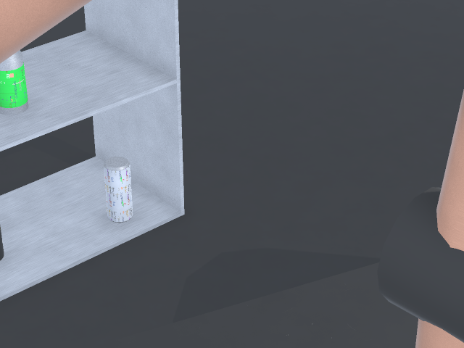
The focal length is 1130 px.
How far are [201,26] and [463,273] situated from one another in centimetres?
246.5

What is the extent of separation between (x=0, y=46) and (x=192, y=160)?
2159 millimetres

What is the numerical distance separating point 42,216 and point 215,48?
0.911 metres

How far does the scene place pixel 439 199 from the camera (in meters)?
0.836

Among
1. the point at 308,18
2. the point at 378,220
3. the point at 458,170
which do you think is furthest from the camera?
the point at 308,18

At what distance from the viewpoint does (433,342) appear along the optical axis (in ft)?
2.827

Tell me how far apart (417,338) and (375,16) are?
246.2 centimetres

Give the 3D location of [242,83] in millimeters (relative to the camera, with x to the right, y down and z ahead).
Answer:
(27, -235, 2907)

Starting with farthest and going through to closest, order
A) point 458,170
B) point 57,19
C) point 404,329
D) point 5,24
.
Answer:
1. point 404,329
2. point 458,170
3. point 57,19
4. point 5,24

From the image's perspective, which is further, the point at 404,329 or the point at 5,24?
the point at 404,329

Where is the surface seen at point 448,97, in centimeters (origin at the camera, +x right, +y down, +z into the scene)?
(54.4, -19.2, 283.5)

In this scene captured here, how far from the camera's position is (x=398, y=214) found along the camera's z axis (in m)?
2.385

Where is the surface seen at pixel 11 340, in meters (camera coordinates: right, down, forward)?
(-0.398, 0.301, 2.040)

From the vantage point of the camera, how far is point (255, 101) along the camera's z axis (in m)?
2.819

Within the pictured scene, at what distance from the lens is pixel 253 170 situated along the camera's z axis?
2.540 meters

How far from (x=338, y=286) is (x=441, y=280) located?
1.171 feet

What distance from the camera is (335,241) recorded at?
7.546ft

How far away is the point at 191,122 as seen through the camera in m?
2.731

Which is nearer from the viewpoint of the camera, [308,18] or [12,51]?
[12,51]

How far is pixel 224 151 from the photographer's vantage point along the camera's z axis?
2.610 m

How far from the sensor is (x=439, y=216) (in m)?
0.830

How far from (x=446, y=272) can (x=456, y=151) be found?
0.289 ft
